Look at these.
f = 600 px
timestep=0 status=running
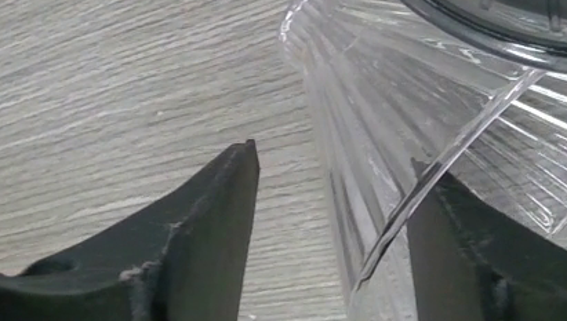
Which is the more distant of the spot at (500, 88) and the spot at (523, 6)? the spot at (500, 88)
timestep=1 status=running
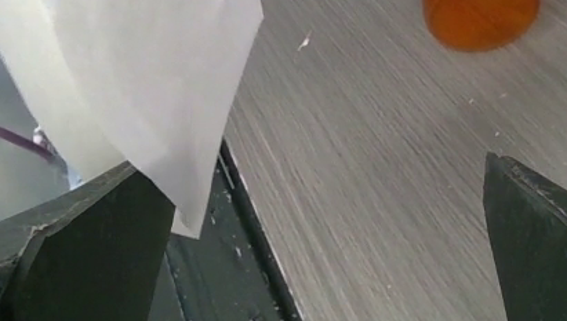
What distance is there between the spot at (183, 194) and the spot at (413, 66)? 34.5 centimetres
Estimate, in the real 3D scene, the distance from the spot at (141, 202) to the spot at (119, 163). 1.0 centimetres
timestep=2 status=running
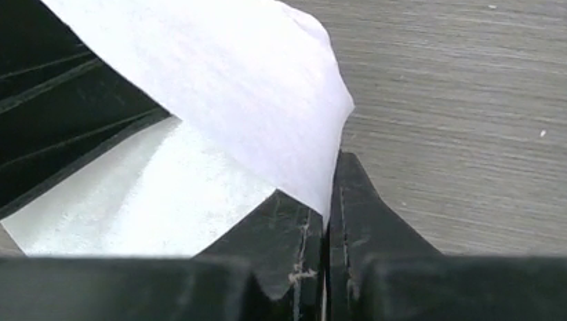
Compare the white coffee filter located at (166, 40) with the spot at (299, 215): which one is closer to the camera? the spot at (299, 215)
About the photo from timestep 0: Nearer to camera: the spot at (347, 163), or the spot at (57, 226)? the spot at (347, 163)
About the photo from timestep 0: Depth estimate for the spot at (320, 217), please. 20.6 centimetres
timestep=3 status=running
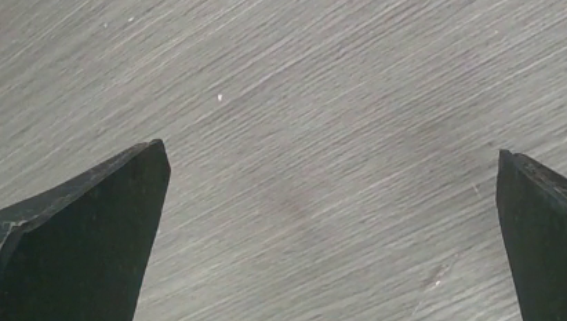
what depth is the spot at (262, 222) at 35.1 centimetres
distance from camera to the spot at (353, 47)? 32.9 centimetres
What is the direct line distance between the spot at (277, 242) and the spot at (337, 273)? 3.9 centimetres
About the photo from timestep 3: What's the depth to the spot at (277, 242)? 34.7 centimetres
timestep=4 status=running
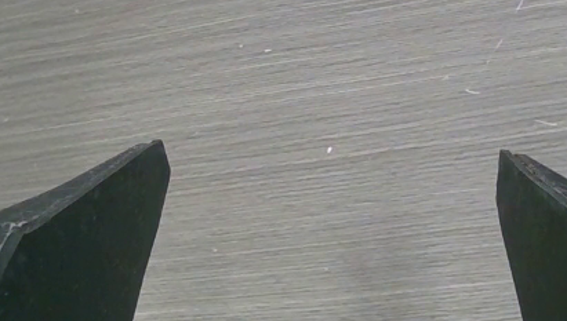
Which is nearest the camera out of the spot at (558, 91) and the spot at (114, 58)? the spot at (558, 91)
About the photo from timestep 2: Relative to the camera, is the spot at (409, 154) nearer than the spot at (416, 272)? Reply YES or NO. NO
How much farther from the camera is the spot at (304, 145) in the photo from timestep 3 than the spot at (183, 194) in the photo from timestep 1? 19.6 centimetres
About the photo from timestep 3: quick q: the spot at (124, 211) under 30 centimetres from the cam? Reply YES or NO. YES
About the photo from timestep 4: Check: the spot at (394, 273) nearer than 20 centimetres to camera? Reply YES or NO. NO
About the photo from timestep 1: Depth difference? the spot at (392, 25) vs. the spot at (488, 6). 8.4 centimetres
